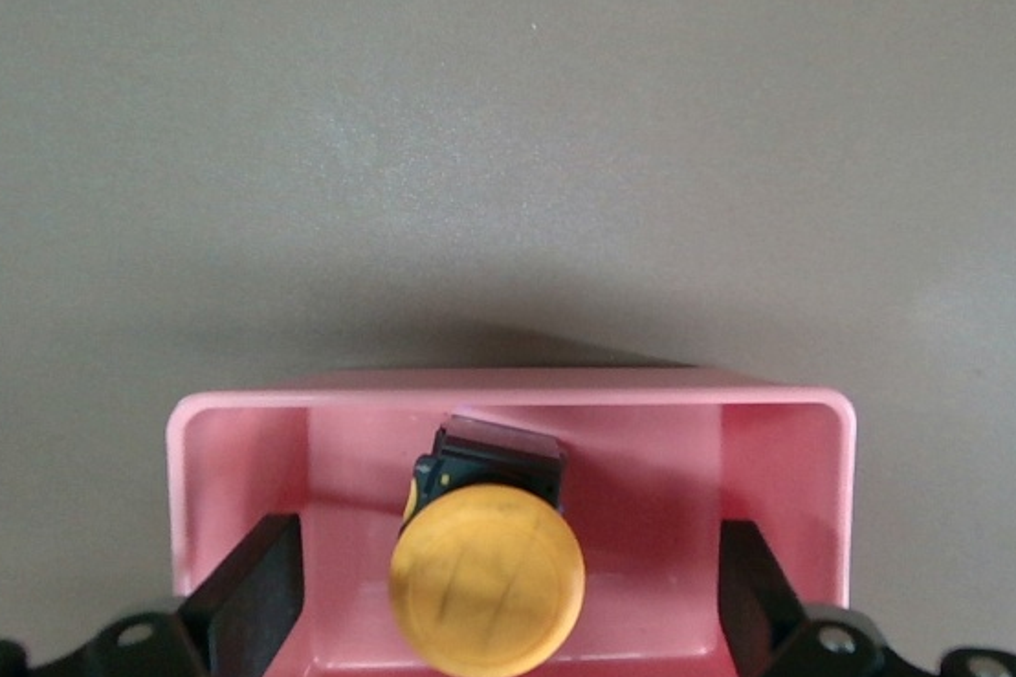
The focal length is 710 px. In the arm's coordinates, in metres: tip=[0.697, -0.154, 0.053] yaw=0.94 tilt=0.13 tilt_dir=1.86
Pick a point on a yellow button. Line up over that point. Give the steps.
Yellow button: pixel (488, 578)
Going straight down, the gripper lands at: (517, 536)
Offset right in the picture ≈ -0.006 m
Offset up in the picture ≈ 0.002 m
Picture right, in the arm's axes = (cos(yaw), sin(yaw)) = (cos(0.94), sin(0.94)) = (0.590, 0.808)
Picture up, in the arm's axes = (-sin(yaw), cos(yaw)) = (-0.808, 0.590)
Move = offset right × picture right + offset up × picture up = -0.006 × (0.590, 0.808) + 0.002 × (-0.808, 0.590) = (-0.005, -0.004) m
New position = tip + move = (0.697, -0.154) + (-0.005, -0.004) = (0.692, -0.158) m
Distance to move = √((-0.005)² + (-0.004)²) = 0.006 m
Lined up to begin with (within 0.02 m)? 0.006 < 0.02, so yes
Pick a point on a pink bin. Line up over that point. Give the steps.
Pink bin: pixel (507, 388)
Going straight down, the gripper lands at: (517, 536)
Offset right in the picture ≈ -0.002 m
Offset up in the picture ≈ 0.033 m
Picture right, in the arm's axes = (cos(yaw), sin(yaw)) = (cos(0.94), sin(0.94)) = (0.590, 0.808)
Picture up, in the arm's axes = (-sin(yaw), cos(yaw)) = (-0.808, 0.590)
Move = offset right × picture right + offset up × picture up = -0.002 × (0.590, 0.808) + 0.033 × (-0.808, 0.590) = (-0.028, 0.018) m
New position = tip + move = (0.697, -0.154) + (-0.028, 0.018) = (0.669, -0.136) m
Distance to move = √((-0.028)² + 0.018²) = 0.033 m
Lined up to begin with (within 0.02 m)? 0.033 ≥ 0.02, so no
